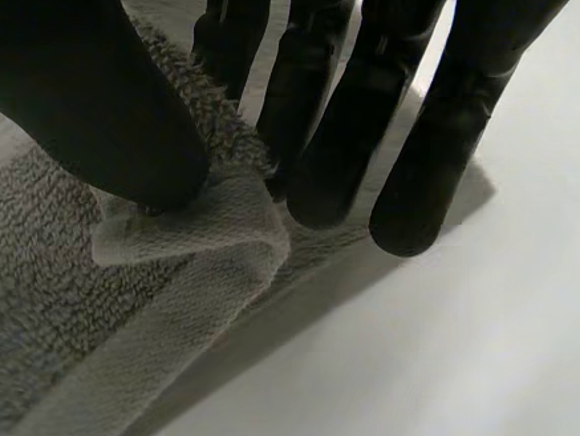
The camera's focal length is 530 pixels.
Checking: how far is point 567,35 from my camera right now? 436 millimeters
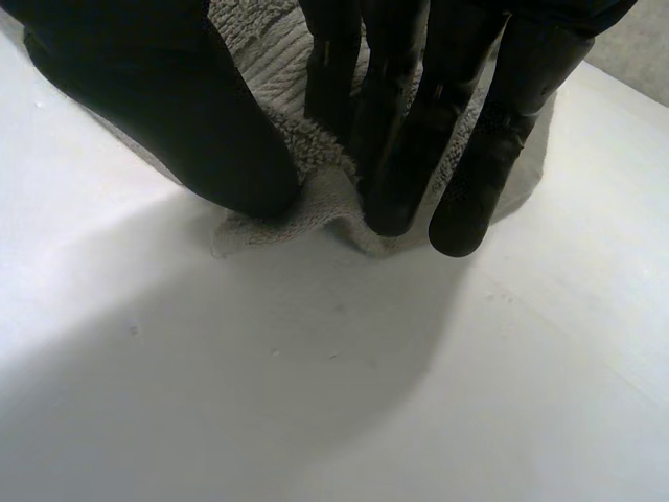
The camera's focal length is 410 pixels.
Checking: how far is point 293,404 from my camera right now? 184 millimeters
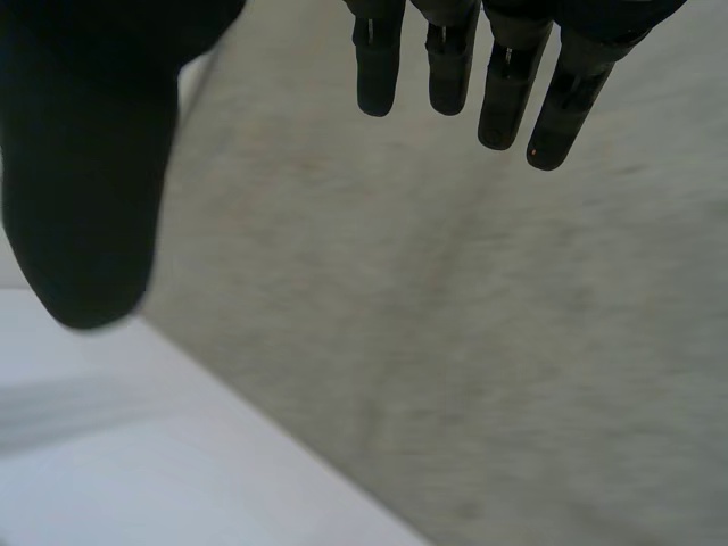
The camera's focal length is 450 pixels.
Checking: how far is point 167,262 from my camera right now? 856 millimeters
